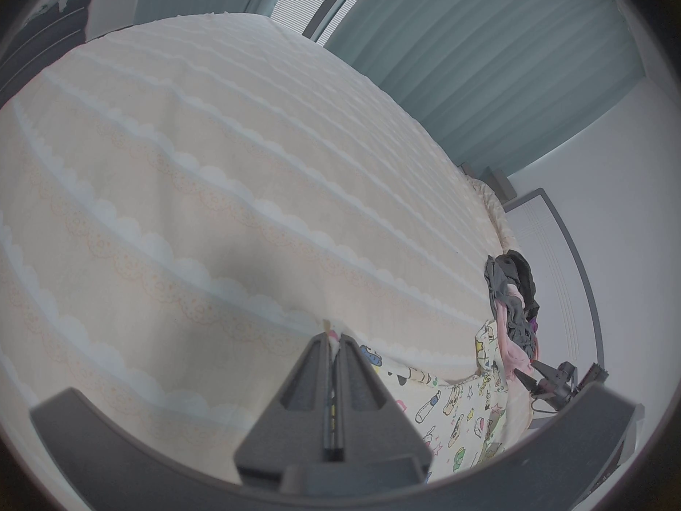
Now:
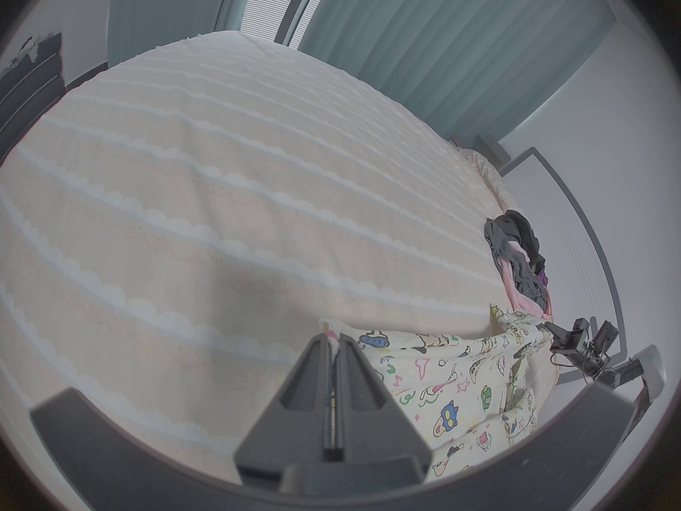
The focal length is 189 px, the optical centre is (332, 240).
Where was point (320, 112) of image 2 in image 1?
[335, 113]
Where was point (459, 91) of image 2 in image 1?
[478, 120]
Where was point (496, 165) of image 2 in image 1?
[502, 200]
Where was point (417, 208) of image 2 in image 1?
[424, 240]
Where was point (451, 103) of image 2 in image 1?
[468, 130]
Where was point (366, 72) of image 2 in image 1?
[388, 84]
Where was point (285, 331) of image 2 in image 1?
[243, 391]
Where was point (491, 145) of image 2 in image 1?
[499, 179]
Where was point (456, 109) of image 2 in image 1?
[471, 137]
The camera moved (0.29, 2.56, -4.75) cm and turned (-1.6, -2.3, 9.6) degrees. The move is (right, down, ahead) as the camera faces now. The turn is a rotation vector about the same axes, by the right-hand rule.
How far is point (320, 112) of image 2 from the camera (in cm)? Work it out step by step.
Same point in image 1: (335, 113)
Lens distortion: too large to triangulate
Estimated depth ~ 36.2 cm
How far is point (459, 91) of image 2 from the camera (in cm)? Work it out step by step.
Same point in image 1: (478, 120)
Lens distortion: too large to triangulate
Estimated depth ~ 94.3 cm
